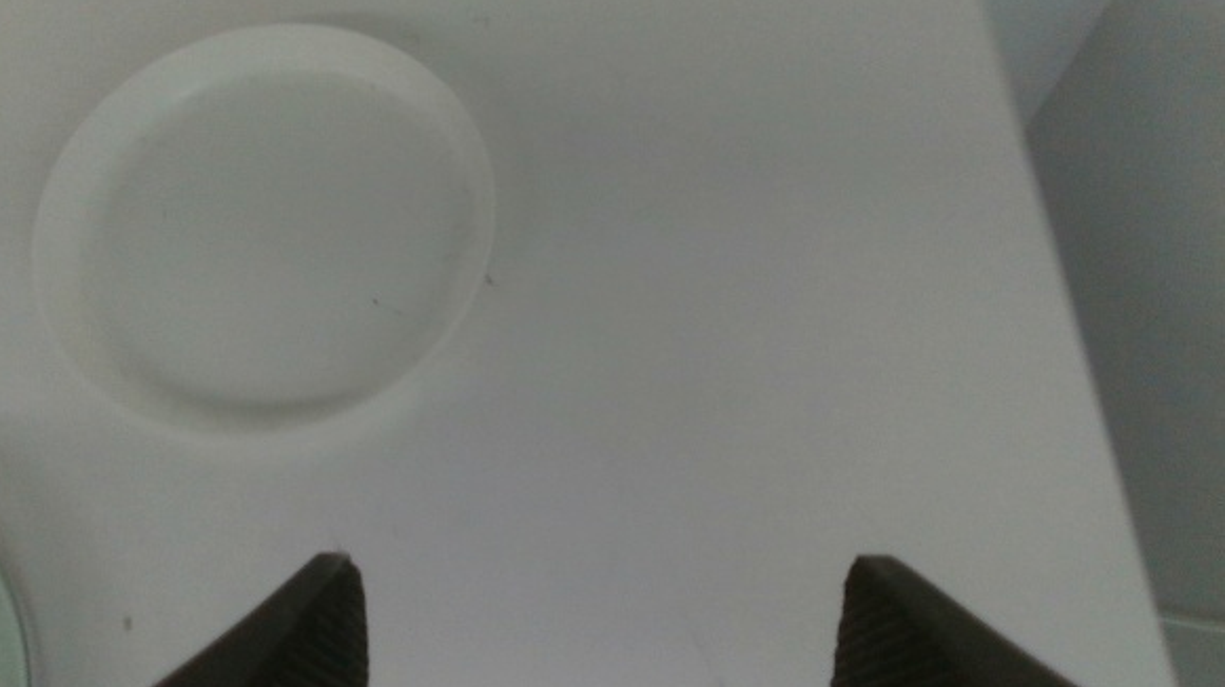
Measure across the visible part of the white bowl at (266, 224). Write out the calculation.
True span ~ 19.1 cm
Opposite edges: (34, 226), (494, 226)
Span in the image = 494 - 34 = 460 px
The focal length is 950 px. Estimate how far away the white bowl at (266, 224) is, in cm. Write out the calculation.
Distance = focal length * true span / span in the image = 950 * 19.1 / 460 = 39.4 cm
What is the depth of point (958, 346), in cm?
36.8
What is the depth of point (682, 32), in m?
0.42
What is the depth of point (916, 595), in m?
0.10
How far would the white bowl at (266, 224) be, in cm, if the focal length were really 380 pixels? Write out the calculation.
Distance = focal length * true span / span in the image = 380 * 19.1 / 460 = 15.8 cm
